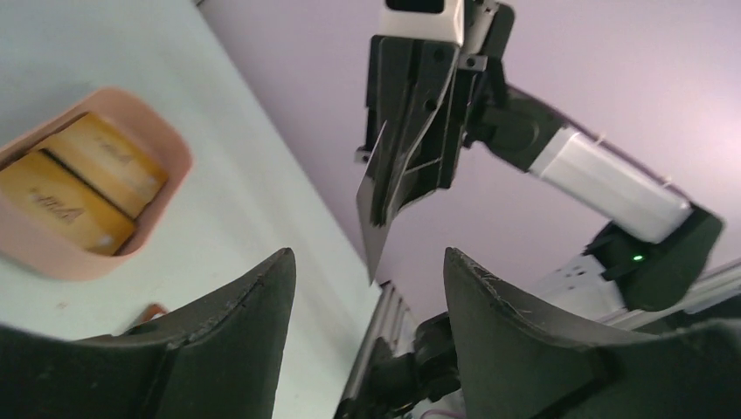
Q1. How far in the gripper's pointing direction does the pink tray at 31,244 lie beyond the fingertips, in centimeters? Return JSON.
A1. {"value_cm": 4.9}

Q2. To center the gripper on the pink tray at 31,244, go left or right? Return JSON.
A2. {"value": "left"}

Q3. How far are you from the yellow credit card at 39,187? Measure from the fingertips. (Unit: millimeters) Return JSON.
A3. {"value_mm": 260}

